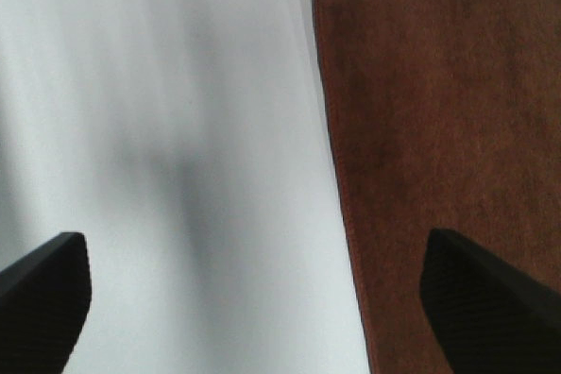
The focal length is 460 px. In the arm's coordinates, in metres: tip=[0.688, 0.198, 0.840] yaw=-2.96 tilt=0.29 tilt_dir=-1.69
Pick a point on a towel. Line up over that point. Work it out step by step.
Towel: pixel (449, 106)
Spot straight below the gripper: (232, 186)
Error right in the picture ≈ 0.109 m
Error up in the picture ≈ 0.041 m
Picture right, in the arm's axes = (cos(yaw), sin(yaw)) = (cos(-2.96), sin(-2.96)) = (-0.984, -0.181)
Picture up, in the arm's axes = (-sin(yaw), cos(yaw)) = (0.181, -0.984)
Move = error right · picture right + error up · picture up = 0.109 · (-0.984, -0.181) + 0.041 · (0.181, -0.984) = (-0.100, -0.060) m
Goal = tip + move = (0.688, 0.198) + (-0.100, -0.060) = (0.588, 0.138) m
Length of the move = √((-0.100)² + (-0.060)²) = 0.117 m
Lined up already (within 0.02 m)? 0.117 ≥ 0.02, so no
